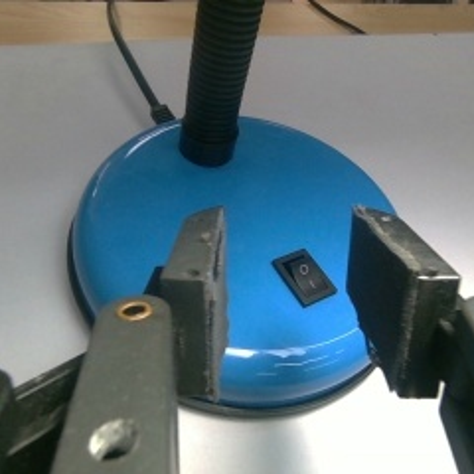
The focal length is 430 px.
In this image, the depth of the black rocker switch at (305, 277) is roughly 15.3 cm.
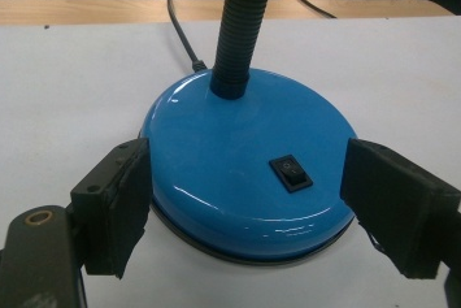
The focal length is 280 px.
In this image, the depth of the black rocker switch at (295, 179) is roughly 14.3 cm.
